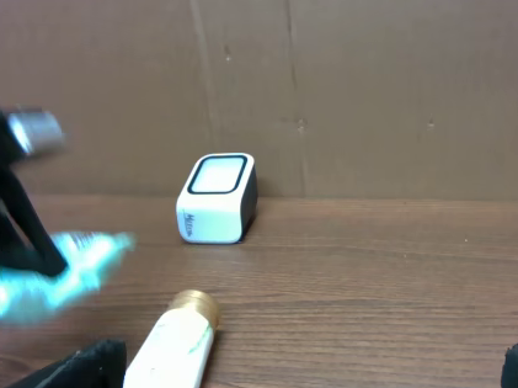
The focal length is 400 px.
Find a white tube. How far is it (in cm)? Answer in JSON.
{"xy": [163, 378], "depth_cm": 28.9}
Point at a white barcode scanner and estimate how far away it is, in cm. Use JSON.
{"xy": [217, 198], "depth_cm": 52.3}
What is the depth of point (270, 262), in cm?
48.8
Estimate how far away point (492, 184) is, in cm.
59.5
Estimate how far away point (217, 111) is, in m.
0.641
